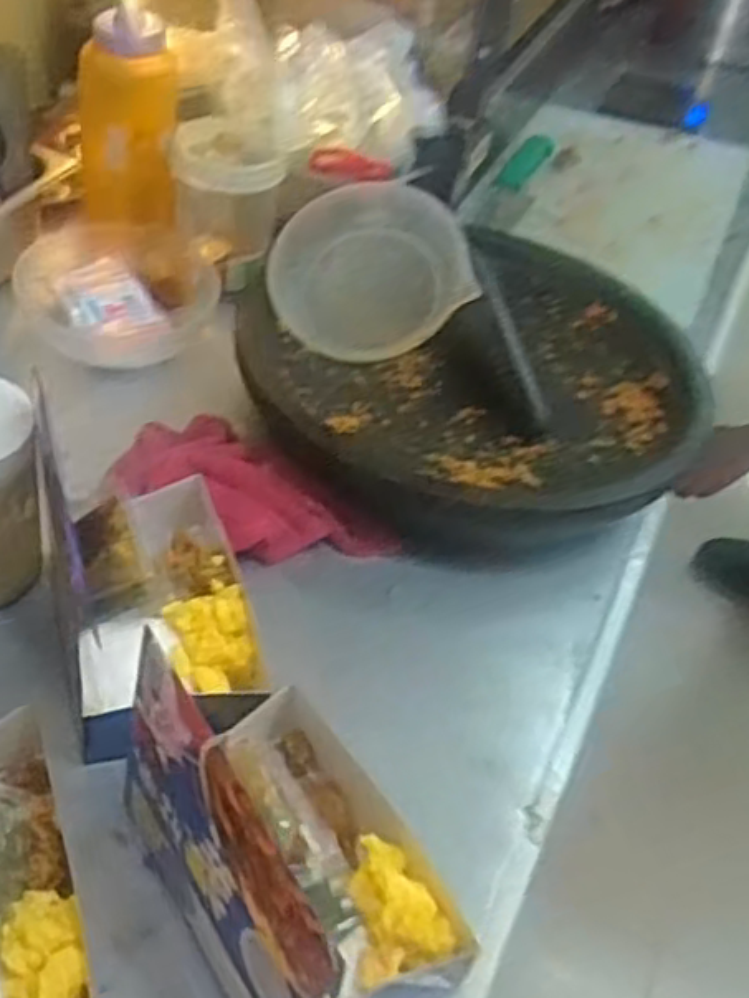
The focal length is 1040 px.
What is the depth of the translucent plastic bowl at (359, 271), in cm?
84.6
